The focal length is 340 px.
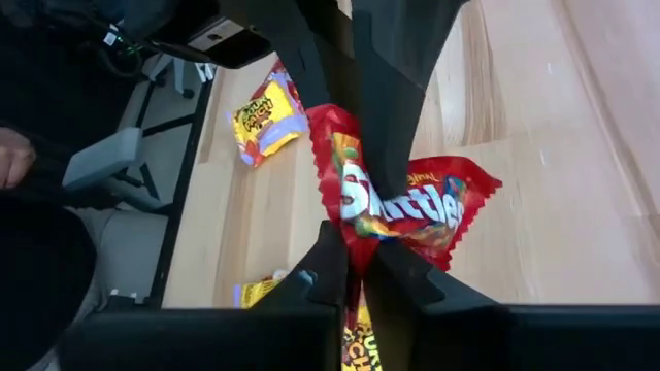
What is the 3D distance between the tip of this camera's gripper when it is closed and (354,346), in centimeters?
11.8

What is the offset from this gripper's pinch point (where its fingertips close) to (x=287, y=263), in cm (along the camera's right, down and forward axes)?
(-4.3, 4.6, 16.4)

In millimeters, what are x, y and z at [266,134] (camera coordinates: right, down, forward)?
(-58, -48, 322)

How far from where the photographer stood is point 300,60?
100mm

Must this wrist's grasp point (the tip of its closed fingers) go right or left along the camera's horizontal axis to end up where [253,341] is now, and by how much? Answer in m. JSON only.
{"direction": "left", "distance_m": 0.018}

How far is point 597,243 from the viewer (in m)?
0.185

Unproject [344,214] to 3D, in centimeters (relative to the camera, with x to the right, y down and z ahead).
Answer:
(0.5, 0.8, 8.9)

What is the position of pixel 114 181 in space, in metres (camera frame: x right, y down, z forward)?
(-0.486, -0.005, 0.763)

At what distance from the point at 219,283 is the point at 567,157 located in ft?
0.924

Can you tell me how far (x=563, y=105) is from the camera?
222mm

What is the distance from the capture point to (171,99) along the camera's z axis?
2.013m

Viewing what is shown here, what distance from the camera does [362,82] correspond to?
0.298 feet

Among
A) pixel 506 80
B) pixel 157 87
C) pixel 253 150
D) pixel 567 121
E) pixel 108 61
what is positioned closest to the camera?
pixel 567 121

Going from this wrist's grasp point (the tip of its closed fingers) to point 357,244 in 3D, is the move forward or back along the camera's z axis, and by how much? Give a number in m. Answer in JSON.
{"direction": "back", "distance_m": 0.021}

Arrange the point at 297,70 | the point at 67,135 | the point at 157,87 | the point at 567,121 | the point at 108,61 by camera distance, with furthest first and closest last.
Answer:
the point at 157,87
the point at 67,135
the point at 108,61
the point at 567,121
the point at 297,70

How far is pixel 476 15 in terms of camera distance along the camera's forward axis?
0.931ft

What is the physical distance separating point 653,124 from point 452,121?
4.49 inches

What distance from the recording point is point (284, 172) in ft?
1.030

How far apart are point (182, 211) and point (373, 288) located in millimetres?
317

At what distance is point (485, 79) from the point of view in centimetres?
25.6

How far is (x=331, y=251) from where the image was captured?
0.269ft

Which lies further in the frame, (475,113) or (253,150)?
(253,150)

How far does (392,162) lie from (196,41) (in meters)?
0.105

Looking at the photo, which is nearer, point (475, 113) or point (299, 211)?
point (475, 113)

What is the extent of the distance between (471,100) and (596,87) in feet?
0.250

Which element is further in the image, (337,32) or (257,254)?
(257,254)

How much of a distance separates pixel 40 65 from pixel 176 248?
2032 mm
